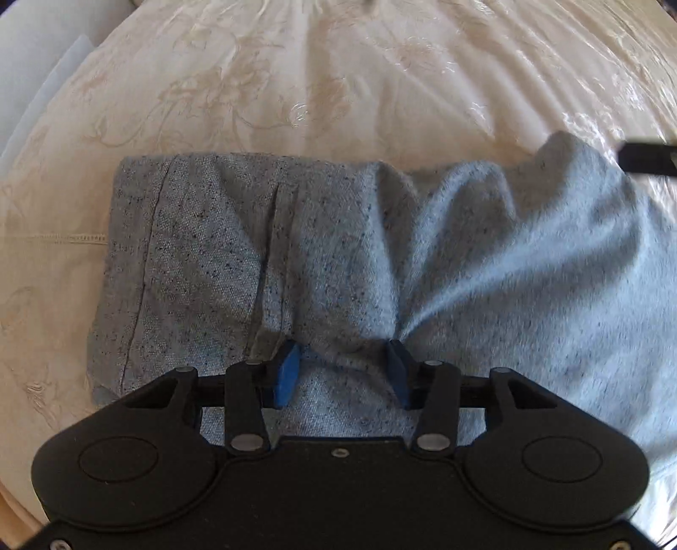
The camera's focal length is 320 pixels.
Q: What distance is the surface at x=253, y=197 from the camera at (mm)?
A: 139 millimeters
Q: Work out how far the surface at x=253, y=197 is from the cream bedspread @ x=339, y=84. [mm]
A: 120 millimeters
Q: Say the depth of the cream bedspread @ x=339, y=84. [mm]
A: 193 millimeters
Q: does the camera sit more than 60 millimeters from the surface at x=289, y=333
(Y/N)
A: Y
